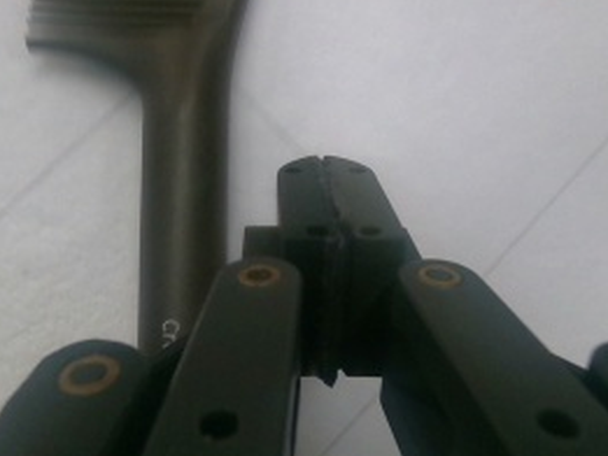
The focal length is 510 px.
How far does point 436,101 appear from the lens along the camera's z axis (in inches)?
5.06

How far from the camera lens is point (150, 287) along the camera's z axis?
9.9cm

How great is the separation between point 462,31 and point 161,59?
7.5cm

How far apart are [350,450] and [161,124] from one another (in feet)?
0.285

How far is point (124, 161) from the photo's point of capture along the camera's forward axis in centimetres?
11.6

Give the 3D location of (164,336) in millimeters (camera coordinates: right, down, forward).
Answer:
(-27, 21, 95)

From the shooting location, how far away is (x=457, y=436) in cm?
6.1

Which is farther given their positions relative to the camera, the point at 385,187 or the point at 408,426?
the point at 385,187

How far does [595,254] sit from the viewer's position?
5.22 inches

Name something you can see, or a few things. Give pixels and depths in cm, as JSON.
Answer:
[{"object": "comb", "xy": [182, 145], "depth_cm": 10.8}]

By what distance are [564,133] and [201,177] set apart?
94mm

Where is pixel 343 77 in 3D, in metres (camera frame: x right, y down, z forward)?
(0.009, -0.037, 0.125)

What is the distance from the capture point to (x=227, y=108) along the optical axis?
11.7 centimetres

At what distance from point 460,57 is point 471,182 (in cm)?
3.2

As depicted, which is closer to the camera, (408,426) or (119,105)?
(408,426)

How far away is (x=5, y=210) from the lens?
11.1cm

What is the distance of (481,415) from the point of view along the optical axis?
0.055 metres
